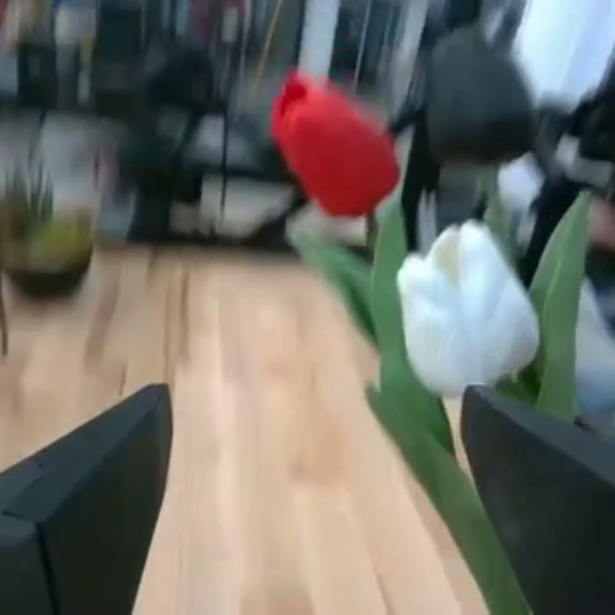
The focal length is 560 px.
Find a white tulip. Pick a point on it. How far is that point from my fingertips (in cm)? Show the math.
Where the fingertips would meet: at (320, 409), depth ≈ 11.0 cm
White tulip: at (467, 313), depth ≈ 13.7 cm
Ahead = object depth - fingertip depth = 13.7 - 11.0 = 2.7 cm
Right of the fingertips ≈ 3.9 cm
Down from the fingertips ≈ -1.9 cm
Straight-line distance = sqrt(ahead^2 + right^2 + down^2) = sqrt(2.7^2 + 3.9^2 + (-1.9)^2) = 5.1 cm
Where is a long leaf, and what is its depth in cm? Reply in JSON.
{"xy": [559, 275], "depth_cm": 15.7}
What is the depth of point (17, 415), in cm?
43.6
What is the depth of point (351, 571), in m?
0.346
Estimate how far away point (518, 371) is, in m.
0.144
